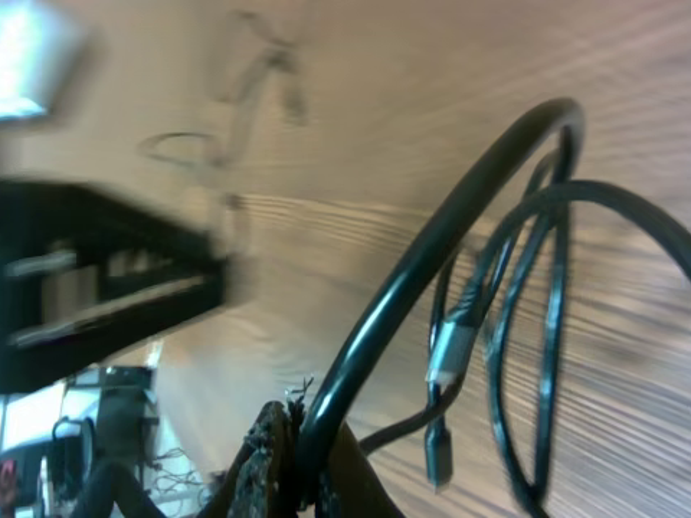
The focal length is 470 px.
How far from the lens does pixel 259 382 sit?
1.794ft

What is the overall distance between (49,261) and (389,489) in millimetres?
312

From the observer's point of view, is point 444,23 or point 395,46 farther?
point 395,46

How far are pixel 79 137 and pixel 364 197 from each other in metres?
0.631

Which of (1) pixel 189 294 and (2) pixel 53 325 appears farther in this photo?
(1) pixel 189 294

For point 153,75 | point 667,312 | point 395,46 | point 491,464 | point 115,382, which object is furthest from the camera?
point 115,382

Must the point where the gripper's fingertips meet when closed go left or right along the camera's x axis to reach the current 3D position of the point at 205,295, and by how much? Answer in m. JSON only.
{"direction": "left", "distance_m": 0.043}

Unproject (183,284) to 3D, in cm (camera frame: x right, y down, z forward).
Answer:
(-5.6, 0.9, 15.7)

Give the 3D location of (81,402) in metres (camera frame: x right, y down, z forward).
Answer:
(-1.997, 1.083, 3.392)

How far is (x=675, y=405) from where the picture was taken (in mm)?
220

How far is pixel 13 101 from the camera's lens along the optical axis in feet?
0.521

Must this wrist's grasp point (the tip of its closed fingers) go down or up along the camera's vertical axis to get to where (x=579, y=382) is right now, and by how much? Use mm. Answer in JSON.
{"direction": "down", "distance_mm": 31}

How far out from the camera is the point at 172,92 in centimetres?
87.0

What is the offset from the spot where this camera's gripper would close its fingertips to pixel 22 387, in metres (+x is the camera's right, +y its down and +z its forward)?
(-0.088, 0.003, 0.035)

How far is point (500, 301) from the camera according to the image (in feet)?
0.974

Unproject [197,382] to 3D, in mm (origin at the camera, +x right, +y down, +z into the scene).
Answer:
(-231, 192, 716)

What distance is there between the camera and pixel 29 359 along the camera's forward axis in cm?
13.1

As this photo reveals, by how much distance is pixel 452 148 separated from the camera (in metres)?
0.344

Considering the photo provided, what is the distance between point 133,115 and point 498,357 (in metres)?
0.800

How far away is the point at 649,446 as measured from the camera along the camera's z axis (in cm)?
22.6

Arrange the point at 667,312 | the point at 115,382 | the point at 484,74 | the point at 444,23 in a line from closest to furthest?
1. the point at 667,312
2. the point at 484,74
3. the point at 444,23
4. the point at 115,382

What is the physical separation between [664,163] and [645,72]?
5.0cm

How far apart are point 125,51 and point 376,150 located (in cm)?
64.1

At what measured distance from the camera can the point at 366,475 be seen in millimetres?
65

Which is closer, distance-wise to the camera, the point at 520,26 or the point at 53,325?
the point at 53,325

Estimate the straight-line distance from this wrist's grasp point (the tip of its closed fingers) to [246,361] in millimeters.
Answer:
510

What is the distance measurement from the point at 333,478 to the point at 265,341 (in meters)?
0.498
